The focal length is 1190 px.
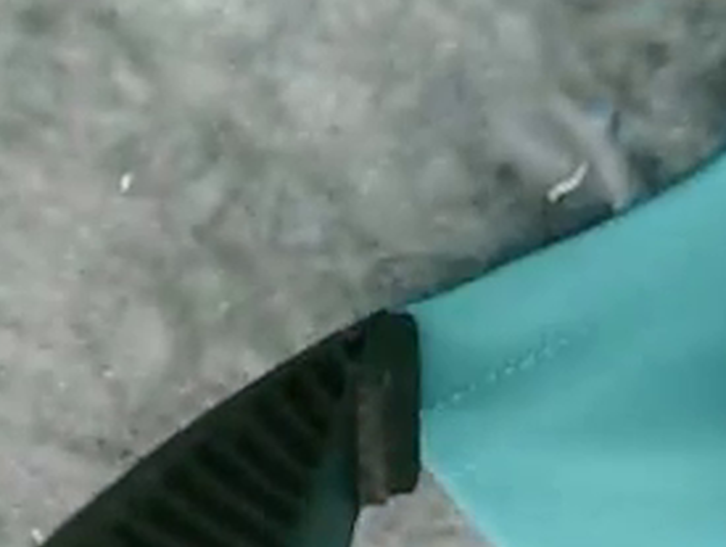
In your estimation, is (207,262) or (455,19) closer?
(455,19)

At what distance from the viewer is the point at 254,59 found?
104mm

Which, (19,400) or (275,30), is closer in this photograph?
(275,30)

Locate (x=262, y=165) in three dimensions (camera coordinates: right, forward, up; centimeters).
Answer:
(-0.9, 11.0, 1.0)

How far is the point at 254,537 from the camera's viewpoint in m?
0.10

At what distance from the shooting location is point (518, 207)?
10.9cm

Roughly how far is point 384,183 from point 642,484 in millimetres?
40

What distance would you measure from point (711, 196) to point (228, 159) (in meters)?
0.04

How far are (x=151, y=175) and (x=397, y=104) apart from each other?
0.97 inches

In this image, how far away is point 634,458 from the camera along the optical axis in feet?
0.38

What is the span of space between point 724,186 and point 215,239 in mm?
48

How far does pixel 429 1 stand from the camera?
98 mm

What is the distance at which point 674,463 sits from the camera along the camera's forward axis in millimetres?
116

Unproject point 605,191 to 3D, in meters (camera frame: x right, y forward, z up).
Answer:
(0.022, 0.106, 0.007)

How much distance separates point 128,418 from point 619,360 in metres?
0.05

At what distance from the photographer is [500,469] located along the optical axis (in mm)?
120

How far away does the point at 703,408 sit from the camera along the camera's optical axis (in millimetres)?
112

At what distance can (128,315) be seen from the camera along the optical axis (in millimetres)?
124

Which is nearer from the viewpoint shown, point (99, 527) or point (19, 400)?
point (99, 527)

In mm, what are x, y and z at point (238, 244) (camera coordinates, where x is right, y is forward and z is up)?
(-12, 116, 3)
